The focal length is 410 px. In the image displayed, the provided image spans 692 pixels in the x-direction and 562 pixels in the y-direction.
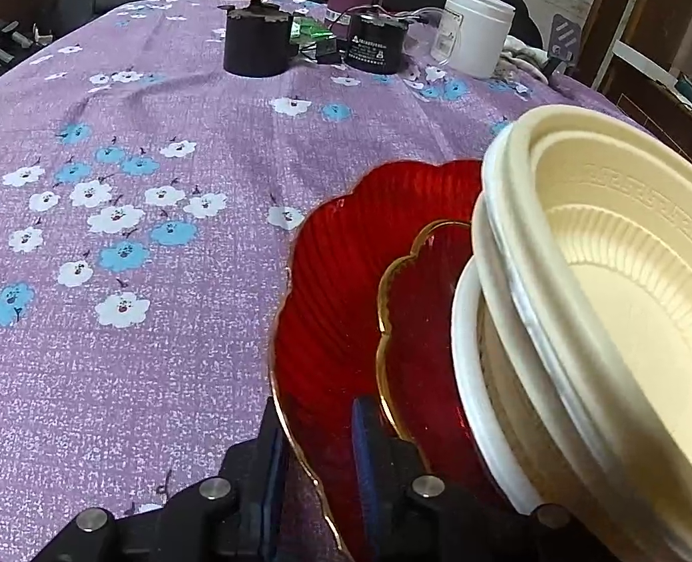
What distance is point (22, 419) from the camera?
10.4cm

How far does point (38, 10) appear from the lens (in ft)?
3.146

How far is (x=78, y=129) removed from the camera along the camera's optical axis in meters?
0.218

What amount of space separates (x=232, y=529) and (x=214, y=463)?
56mm

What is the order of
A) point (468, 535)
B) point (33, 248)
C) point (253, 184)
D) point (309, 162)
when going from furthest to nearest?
1. point (309, 162)
2. point (253, 184)
3. point (33, 248)
4. point (468, 535)

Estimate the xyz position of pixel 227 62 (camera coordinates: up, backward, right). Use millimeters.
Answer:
(197, -317, -102)

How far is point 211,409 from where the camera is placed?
0.127 metres

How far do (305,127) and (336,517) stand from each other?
0.238 meters

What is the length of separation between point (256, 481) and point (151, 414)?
0.211 feet

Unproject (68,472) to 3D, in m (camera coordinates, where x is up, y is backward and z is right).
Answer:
(-0.061, -0.098, -0.088)

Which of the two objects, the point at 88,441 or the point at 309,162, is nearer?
the point at 88,441

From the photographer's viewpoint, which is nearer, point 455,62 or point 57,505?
point 57,505

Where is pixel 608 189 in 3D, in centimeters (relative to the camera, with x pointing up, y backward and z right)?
(3.5, -12.6, 9.7)

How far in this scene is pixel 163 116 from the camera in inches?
9.45

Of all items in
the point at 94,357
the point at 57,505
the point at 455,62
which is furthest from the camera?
the point at 455,62

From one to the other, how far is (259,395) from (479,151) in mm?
253

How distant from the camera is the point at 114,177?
0.637ft

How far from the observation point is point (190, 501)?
67mm

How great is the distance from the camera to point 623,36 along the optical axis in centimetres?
104.8

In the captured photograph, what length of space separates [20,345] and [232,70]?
291 millimetres

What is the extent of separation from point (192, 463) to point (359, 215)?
0.104m

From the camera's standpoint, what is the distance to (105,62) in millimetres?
294

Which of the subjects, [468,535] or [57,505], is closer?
[468,535]
